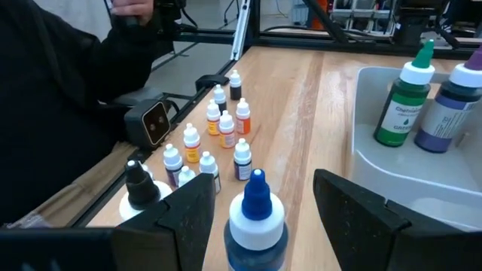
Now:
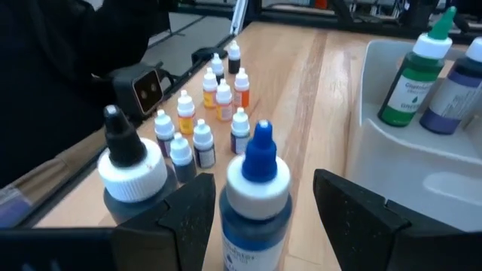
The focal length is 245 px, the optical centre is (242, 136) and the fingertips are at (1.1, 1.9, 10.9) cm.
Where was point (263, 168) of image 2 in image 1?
[260, 208]
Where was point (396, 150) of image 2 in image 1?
[385, 178]
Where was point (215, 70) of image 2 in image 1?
[217, 99]
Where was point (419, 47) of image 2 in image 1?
[405, 75]
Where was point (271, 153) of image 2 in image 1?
[265, 195]
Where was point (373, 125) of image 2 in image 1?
[363, 157]
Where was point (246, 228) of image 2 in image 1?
[248, 259]
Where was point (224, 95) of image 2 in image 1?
[226, 125]
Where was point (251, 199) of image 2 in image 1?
[250, 234]
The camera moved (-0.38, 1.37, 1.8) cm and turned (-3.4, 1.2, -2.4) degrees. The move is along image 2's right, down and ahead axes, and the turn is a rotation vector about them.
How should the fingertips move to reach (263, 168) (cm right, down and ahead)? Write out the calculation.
In image 1: (260, 208)
Lens distortion: small
Corrected for the turn = (260, 208) rotated by (3.4, -1.2, 2.4) degrees = (252, 193)
Parallax in y = 193 - 168 = 25 px
Pixels from centre = 193 - 136 = 57 px
Depth = (focal length * move down - pixels from centre * move ahead) / parallax = (245 * 1.37 - 57 * 1.8) / 25 = (335.65 - 102.6) / 25 = 233.05 / 25 = 9.3 cm
Right of the camera = (x - centre x) * depth / focal length = (263 - 242) * 9.3 / 245 = 0.8 cm
Down from the camera = (y - centre y) * depth / focal length = (168 - 136) * 9.3 / 245 = 1.2 cm
Offset = (right, down, depth) - fingertips = (0.8, 1.2, 9.3) - (1.1, 1.9, 10.9) = (-0.3, -0.7, -1.6) cm
Would the fingertips close on that exact spot? maybe
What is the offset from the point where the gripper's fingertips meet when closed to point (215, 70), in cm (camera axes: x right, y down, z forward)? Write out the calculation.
In image 1: (217, 99)
Lens distortion: small
Corrected for the turn = (217, 99) rotated by (3.4, -1.2, 2.4) degrees = (213, 83)
Parallax in y = 83 - 70 = 13 px
Pixels from centre = 83 - 136 = -53 px
Depth = (focal length * move down - pixels from centre * move ahead) / parallax = (245 * 1.37 - (-53) * 1.8) / 13 = (335.65 - (-95.4)) / 13 = 431.05 / 13 = 33.2 cm
Right of the camera = (x - centre x) * depth / focal length = (215 - 242) * 33.2 / 245 = -3.7 cm
Down from the camera = (y - centre y) * depth / focal length = (70 - 136) * 33.2 / 245 = -8.9 cm
Offset = (right, down, depth) - fingertips = (-3.7, -8.9, 33.2) - (1.1, 1.9, 10.9) = (-4.8, -10.8, 22.3) cm
Would the fingertips close on that exact spot? no
